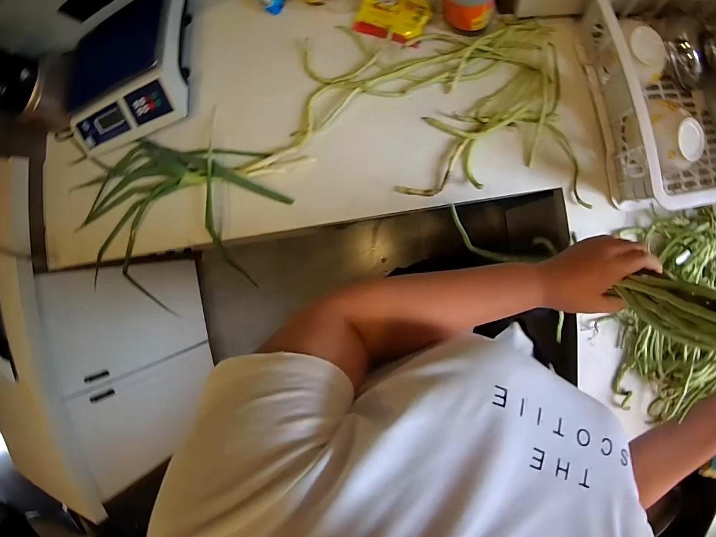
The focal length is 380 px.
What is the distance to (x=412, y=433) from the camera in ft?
0.672

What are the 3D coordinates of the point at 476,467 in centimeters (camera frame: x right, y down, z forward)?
(6.9, 12.1, 19.9)

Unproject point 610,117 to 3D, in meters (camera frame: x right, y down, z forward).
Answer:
(0.401, -0.227, 0.469)

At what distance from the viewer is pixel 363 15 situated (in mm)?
554

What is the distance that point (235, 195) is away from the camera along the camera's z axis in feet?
2.154

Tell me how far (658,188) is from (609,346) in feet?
0.954

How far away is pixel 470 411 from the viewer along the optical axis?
0.742ft

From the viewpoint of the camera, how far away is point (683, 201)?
354 millimetres

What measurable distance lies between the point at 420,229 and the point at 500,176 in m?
0.793

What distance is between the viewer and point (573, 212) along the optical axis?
0.521m

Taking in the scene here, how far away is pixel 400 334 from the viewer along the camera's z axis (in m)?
0.364

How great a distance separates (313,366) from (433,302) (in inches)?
5.93

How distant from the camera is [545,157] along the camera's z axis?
0.519 metres

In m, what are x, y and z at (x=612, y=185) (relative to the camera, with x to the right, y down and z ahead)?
(0.410, -0.121, 0.503)

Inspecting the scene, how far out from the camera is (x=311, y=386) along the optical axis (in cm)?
24.3

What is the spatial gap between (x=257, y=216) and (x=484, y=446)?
1.796 feet

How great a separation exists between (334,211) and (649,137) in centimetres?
48.8

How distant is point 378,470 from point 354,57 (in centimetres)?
61.7
